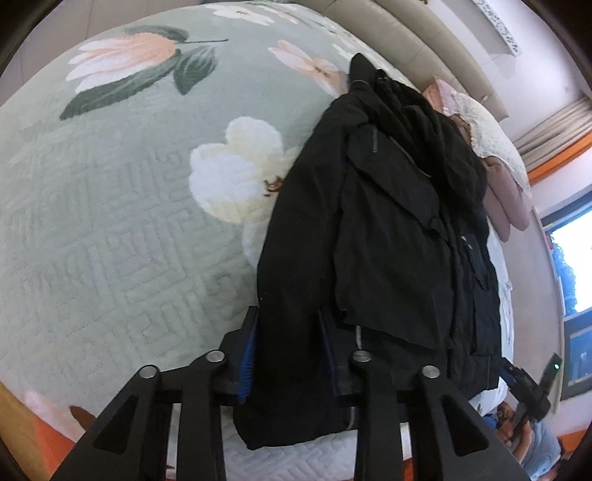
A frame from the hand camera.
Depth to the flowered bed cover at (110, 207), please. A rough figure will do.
93 millimeters
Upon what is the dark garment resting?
The dark garment is resting on a bed.
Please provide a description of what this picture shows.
The picture shows a black jacket spread out on a bed with a floral cover, with pillows at the far end, a window to the right, and black gripper parts in the foreground.
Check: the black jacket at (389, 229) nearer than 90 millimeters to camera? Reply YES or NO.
NO
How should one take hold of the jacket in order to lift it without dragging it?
Grasp it by both shoulders.
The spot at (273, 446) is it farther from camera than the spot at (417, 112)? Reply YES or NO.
NO
